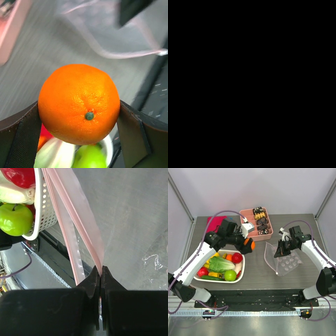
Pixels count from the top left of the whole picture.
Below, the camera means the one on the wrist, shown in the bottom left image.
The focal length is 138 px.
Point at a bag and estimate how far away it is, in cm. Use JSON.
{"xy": [149, 220], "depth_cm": 24.2}
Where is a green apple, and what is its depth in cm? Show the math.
Location: (14, 219)
Edge pixels: (13, 235), (15, 204)
Apparent span = sqrt((15 - 13)^2 + (235 - 204)^2) = 31 px
True span ≈ 7.6 cm
Distance = focal length * true span / apparent span = 138 * 7.6 / 31 = 33.8 cm
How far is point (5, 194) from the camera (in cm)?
30.4
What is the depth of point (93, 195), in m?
0.292
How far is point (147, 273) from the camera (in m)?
0.283
